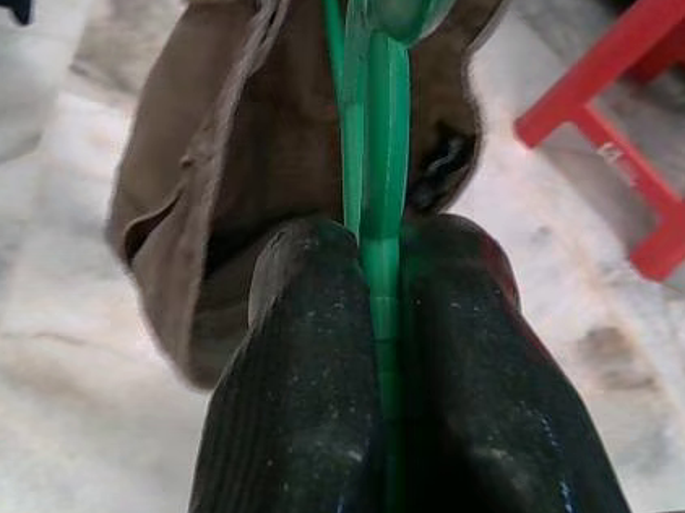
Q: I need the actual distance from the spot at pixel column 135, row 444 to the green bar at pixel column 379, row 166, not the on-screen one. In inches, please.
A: 28.6
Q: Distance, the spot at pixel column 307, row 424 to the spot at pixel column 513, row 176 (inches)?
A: 42.2
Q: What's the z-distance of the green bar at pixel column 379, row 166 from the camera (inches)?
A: 3.0
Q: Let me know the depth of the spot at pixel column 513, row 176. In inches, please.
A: 42.4
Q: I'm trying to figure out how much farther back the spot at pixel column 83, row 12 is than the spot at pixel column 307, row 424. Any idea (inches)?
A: 35.8
